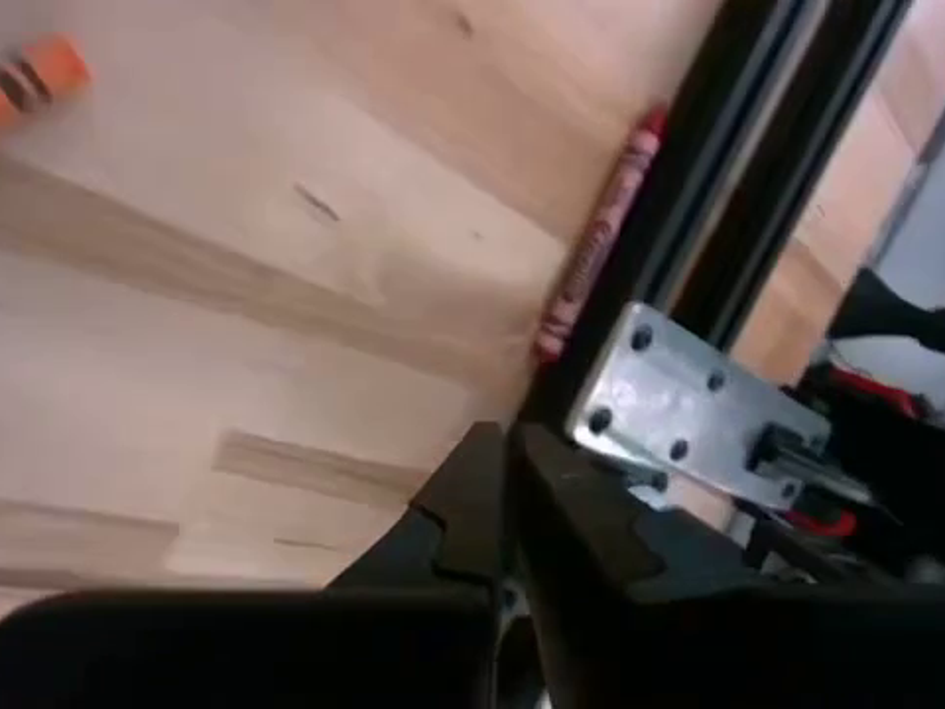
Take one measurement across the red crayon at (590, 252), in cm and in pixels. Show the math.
True size ~ 9.2 cm
Edges: (540, 359), (660, 107)
Size in the image = sqrt((660 - 540)**2 + (359 - 107)**2) = 279 px
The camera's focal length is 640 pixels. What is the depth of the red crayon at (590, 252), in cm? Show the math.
Distance from the camera = focal length * true size / size in the image = 640 * 9.2 / 279 = 21.1 cm
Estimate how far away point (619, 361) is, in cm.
20.9
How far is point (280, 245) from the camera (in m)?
0.157
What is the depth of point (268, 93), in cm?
14.4
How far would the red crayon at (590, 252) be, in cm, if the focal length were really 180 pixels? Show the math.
Distance from the camera = focal length * true size / size in the image = 180 * 9.2 / 279 = 5.9 cm
